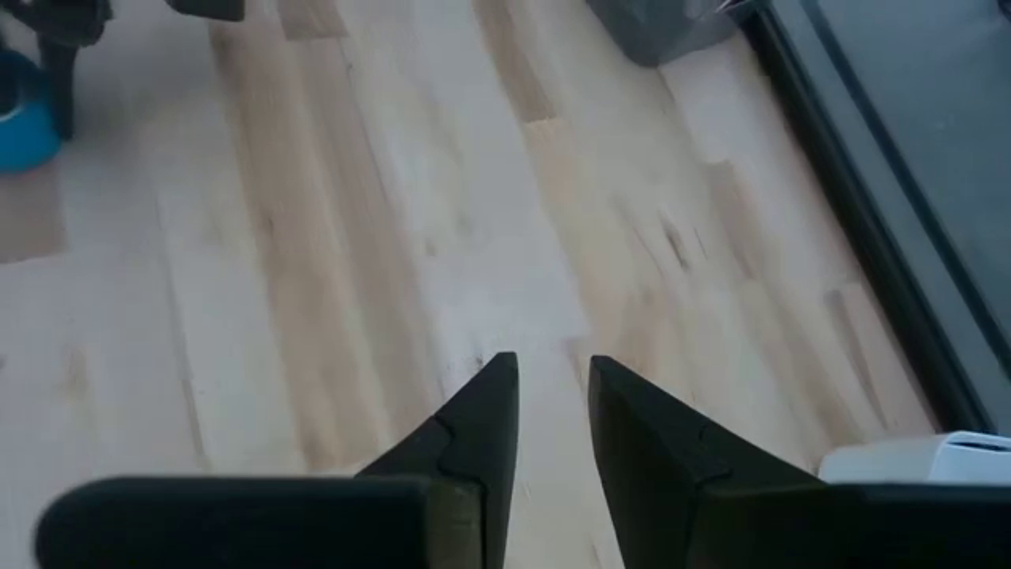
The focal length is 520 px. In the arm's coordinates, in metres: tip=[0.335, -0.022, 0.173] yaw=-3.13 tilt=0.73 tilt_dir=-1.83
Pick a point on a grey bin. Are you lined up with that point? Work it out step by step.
Grey bin: pixel (657, 29)
Where the gripper would land if lowered vertically: (445, 430)
Gap right in the image ≈ 0.130 m
Gap up in the image ≈ 0.268 m
Image right, in the arm's axes = (cos(yaw), sin(yaw)) = (cos(-3.13), sin(-3.13)) = (-1.000, -0.012)
Image up, in the arm's axes = (-sin(yaw), cos(yaw)) = (0.012, -1.000)
Move = gap right · image right + gap up · image up = 0.130 · (-1.000, -0.012) + 0.268 · (0.012, -1.000) = (-0.127, -0.270) m
Goal = tip + move = (0.335, -0.022) + (-0.127, -0.270) = (0.208, -0.292) m
Length of the move = √((-0.127)² + (-0.270)²) = 0.298 m
Lined up (within 0.02 m)? 0.298 ≥ 0.02, so no
